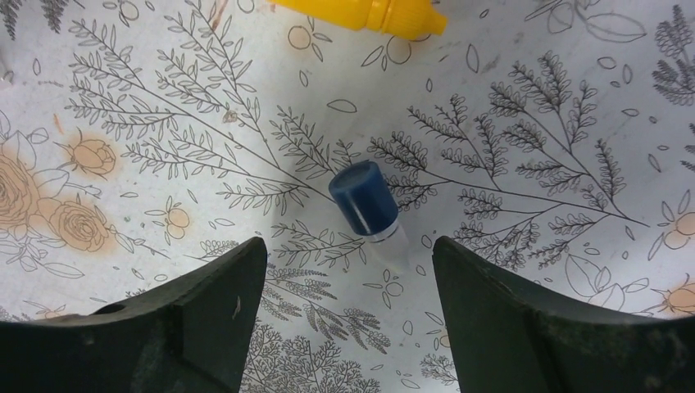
| the blue cap lateral displacement from the jaws (centimeters; count right as positive) | 0.4 |
| Euclidean distance to the yellow tube from fingertips (centimeters) | 8.7 |
| approach-axis distance from the fingertips to the blue cap (centimeters) | 0.6 |
